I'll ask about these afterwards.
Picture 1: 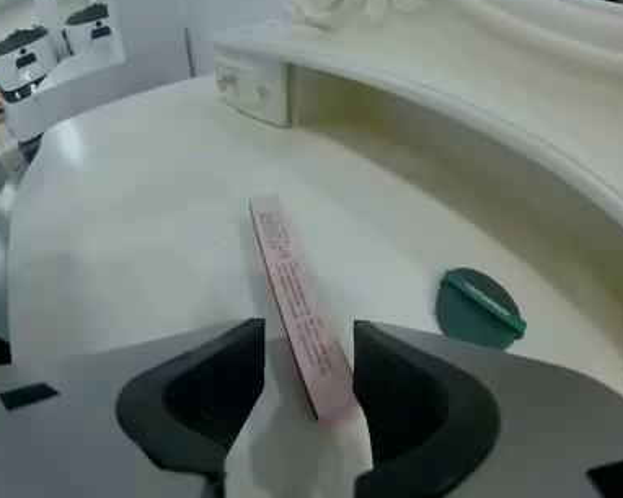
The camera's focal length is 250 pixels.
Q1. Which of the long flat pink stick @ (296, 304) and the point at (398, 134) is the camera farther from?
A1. the point at (398, 134)

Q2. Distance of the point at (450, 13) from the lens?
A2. about 14.2 centimeters

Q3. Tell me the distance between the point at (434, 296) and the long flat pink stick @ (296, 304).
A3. about 8.6 centimeters

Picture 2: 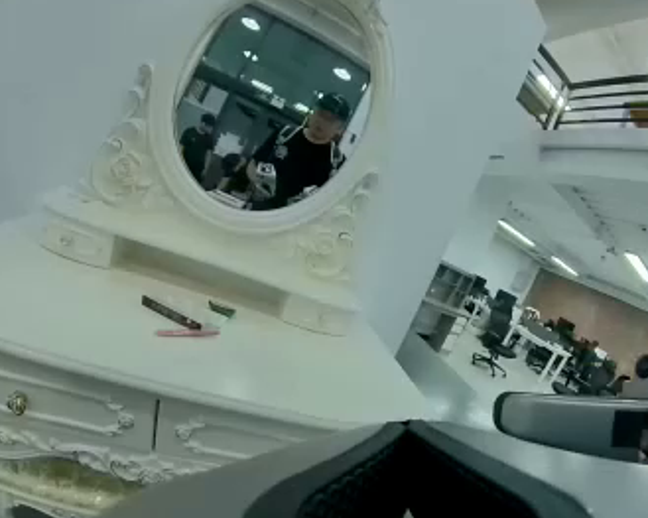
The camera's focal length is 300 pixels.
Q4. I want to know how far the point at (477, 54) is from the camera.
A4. about 74.1 centimeters

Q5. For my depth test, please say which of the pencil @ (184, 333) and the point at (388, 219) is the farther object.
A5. the point at (388, 219)

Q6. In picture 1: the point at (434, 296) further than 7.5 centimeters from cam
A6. yes

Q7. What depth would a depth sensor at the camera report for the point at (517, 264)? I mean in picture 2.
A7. about 409.4 centimeters

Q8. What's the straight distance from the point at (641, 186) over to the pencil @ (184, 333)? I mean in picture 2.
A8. about 316.7 centimeters

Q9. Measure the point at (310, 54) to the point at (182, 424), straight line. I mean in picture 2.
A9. about 82.2 centimeters

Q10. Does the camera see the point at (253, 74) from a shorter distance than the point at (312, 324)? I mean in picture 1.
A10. no

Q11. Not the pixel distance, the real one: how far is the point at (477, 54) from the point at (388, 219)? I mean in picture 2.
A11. about 59.7 centimeters

